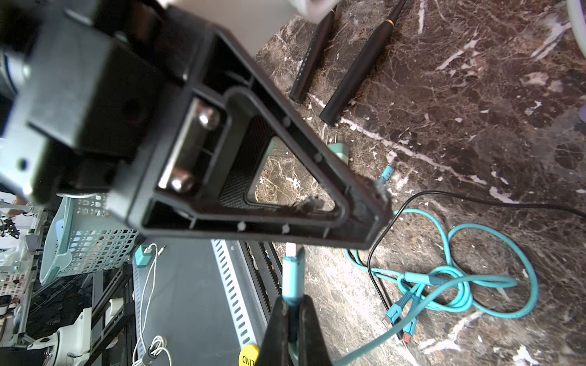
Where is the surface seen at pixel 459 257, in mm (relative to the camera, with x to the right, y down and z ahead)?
(159, 61, 192)

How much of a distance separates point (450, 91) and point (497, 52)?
1.84 inches

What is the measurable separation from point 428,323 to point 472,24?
29.2 centimetres

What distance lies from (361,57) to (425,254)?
0.759ft

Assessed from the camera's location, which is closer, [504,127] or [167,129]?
[167,129]

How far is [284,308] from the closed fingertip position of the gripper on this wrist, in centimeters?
1.4

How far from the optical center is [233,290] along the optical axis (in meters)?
0.357

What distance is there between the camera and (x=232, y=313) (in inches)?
13.67

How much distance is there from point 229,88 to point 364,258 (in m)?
0.232

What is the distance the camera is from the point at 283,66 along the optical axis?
1.261 ft

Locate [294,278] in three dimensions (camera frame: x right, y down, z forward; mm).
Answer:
(2, 35, 84)

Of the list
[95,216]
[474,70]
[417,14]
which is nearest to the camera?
[474,70]

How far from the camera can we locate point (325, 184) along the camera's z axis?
2.84 inches

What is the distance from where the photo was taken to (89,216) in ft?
1.659

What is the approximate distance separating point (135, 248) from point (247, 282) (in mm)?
490

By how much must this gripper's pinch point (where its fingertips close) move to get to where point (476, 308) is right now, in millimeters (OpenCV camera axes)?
(163, 48, 85)

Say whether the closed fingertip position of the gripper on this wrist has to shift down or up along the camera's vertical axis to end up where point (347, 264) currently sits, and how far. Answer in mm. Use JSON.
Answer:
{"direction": "down", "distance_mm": 37}

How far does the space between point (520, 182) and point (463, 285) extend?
9.7cm

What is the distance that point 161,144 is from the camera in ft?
0.219

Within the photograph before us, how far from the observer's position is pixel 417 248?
213mm

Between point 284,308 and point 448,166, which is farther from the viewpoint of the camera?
point 448,166

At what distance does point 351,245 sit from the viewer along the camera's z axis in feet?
0.242

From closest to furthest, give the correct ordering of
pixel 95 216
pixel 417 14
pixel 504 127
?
pixel 504 127, pixel 417 14, pixel 95 216

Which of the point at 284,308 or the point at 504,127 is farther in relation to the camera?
the point at 504,127

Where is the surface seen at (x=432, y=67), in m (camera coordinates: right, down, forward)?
(0.163, -0.129, 0.234)

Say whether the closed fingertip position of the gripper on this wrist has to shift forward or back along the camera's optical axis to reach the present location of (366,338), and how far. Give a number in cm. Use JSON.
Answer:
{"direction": "forward", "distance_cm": 13.1}

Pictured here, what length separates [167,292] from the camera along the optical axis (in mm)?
482
